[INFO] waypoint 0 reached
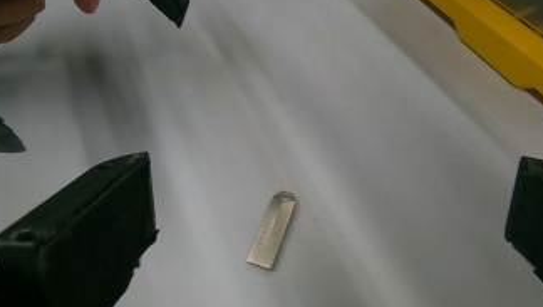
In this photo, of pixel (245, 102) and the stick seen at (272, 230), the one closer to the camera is the stick seen at (272, 230).
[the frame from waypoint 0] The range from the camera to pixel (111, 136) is 23.2 centimeters.
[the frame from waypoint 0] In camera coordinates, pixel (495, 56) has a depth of 20.5 centimeters.
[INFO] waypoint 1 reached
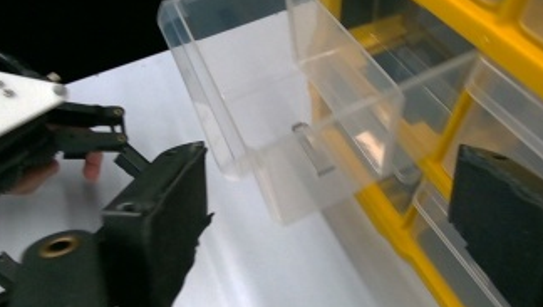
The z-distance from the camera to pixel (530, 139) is 13.6 centimeters.
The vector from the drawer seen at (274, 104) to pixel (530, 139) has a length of 29.9 centimeters.
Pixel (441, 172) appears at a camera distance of 21.0 centimeters.
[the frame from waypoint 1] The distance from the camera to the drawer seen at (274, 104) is 41.4 centimeters.
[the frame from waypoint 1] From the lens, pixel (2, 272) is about 22.7 centimeters away.
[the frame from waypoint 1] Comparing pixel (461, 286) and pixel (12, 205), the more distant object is pixel (12, 205).
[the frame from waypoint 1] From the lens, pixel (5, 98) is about 21.0 centimeters away.
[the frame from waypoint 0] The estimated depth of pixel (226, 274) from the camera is 17.6 centimeters.
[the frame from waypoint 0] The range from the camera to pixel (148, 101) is 24.3 centimeters.
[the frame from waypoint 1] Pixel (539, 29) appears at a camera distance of 12.3 centimeters.
